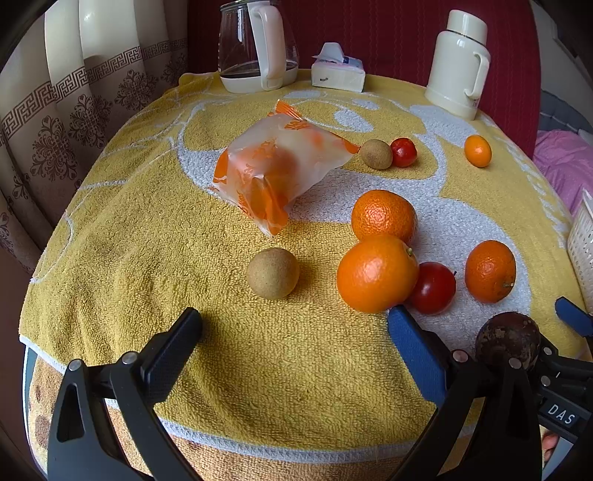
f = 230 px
> In this image, would the yellow-and-white towel seen at (x=148, y=229) be right or left of the brown round fruit seen at (x=272, y=273)?
left
> In this photo, with respect to the yellow-and-white towel seen at (x=148, y=229), does the small brown fruit seen at (x=376, y=154) appear left or right?
right
> Is a finger opening of 1.1 centimetres wide enough for the brown round fruit seen at (x=272, y=273)?
no
> hey, quick one: if someone slid the red tomato seen at (x=432, y=288) over to the yellow-and-white towel seen at (x=148, y=229), would it be getting closer to the camera or farther from it?
farther
